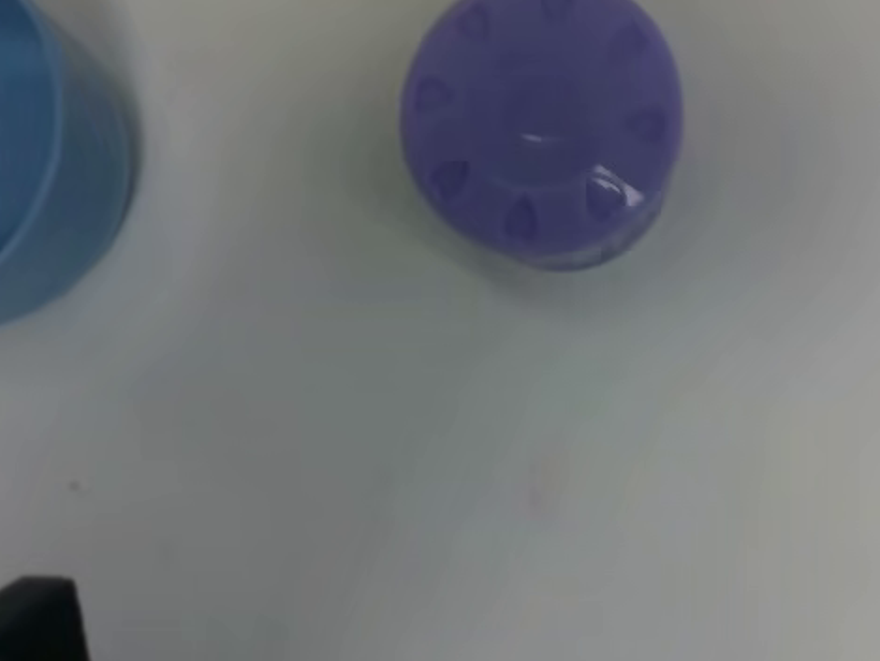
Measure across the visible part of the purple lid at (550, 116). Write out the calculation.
Actual span ≈ 7.2 cm
Edges: (415, 63), (672, 165)
Apparent span = √((672 − 415)² + (165 − 63)²) = 277 px
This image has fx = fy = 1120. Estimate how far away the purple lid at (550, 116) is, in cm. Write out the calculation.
Depth = focal length × actual span / apparent span = 1120 × 7.2 / 277 = 29.1 cm
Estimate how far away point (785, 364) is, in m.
0.318
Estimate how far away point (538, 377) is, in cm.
32.6
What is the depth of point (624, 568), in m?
0.314
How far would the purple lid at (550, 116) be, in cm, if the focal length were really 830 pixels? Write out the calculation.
Depth = focal length × actual span / apparent span = 830 × 7.2 / 277 = 21.6 cm
